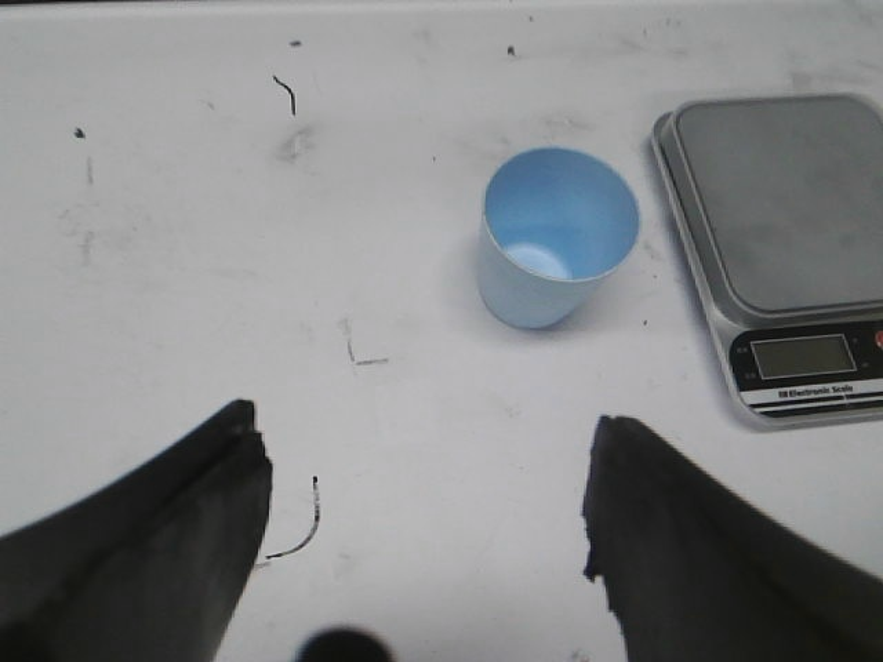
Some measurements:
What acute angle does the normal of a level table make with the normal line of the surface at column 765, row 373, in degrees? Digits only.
2

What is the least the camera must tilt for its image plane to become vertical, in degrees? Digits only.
67

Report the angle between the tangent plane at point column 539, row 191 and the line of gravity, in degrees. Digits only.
10

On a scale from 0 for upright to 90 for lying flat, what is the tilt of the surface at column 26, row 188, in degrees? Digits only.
90

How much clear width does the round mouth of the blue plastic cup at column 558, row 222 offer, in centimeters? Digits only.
7.2

